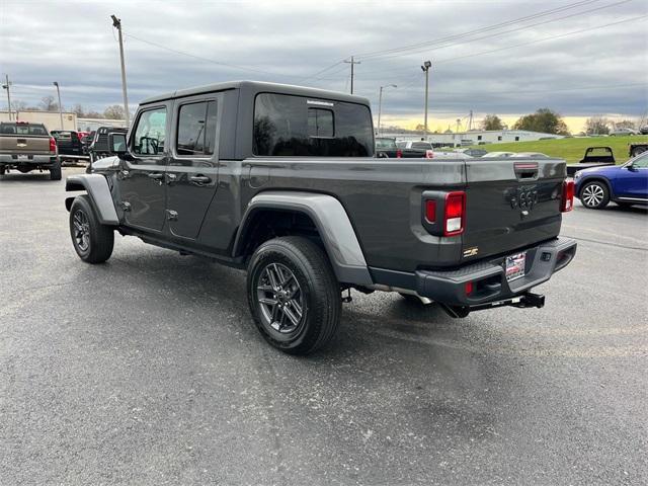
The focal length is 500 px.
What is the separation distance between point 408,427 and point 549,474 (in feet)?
2.38

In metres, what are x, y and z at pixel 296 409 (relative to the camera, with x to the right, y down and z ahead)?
(-0.16, 0.98, 2.95)

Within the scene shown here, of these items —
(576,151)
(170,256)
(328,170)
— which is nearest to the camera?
(328,170)

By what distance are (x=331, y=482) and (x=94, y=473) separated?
3.68 feet

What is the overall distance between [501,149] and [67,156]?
182 feet

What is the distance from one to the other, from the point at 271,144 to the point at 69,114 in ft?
211

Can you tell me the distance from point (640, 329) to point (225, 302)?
3740mm

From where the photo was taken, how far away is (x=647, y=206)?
1139cm

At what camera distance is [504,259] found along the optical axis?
3254mm

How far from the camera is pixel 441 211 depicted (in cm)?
275

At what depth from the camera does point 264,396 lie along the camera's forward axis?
122 inches

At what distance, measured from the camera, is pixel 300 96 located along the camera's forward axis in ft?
14.3

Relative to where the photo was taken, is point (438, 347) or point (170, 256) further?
point (170, 256)

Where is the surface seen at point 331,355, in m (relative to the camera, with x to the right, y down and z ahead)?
(0.06, 0.84, 3.70)

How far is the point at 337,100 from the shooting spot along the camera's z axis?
475cm

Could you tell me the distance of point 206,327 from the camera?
13.8 feet

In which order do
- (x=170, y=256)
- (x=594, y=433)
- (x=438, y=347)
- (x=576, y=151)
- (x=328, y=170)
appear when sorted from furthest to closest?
1. (x=576, y=151)
2. (x=170, y=256)
3. (x=438, y=347)
4. (x=328, y=170)
5. (x=594, y=433)

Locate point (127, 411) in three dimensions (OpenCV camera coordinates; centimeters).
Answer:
(-114, 98, 289)

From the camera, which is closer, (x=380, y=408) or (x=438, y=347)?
(x=380, y=408)

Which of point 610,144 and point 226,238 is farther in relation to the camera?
point 610,144

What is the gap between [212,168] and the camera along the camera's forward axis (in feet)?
13.4

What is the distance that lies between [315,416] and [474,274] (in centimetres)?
124

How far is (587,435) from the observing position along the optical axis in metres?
2.73
